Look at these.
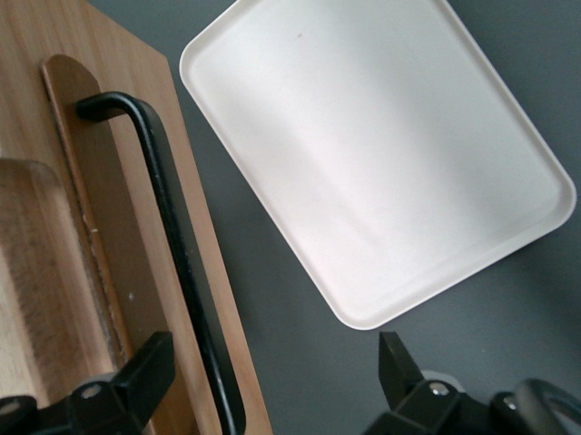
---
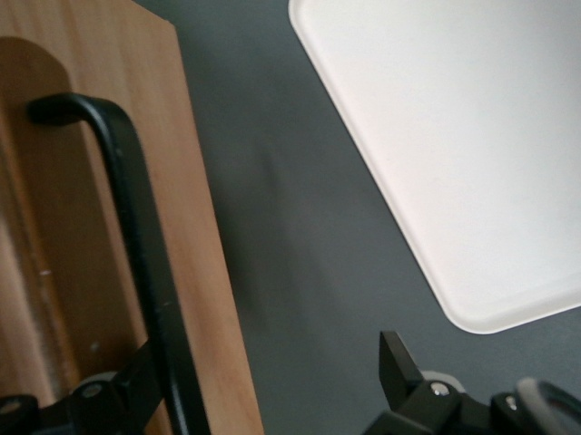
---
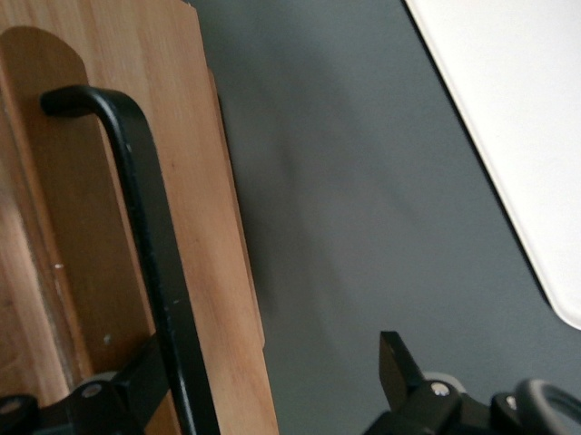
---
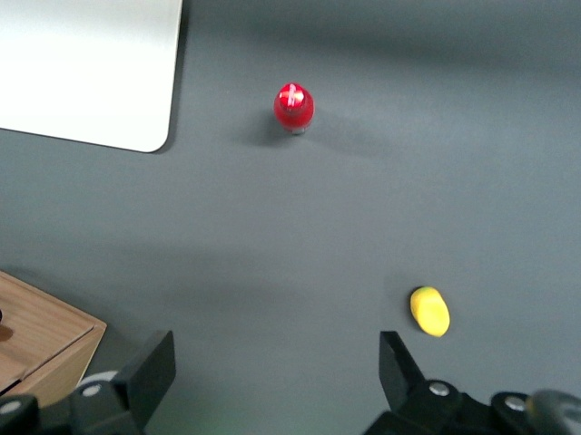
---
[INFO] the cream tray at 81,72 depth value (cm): 54.9
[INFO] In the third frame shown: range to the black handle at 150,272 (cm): 10.5
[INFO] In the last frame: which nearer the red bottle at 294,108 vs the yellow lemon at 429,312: red bottle
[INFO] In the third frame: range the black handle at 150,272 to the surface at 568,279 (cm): 35.6
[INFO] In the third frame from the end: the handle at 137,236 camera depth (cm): 10.1
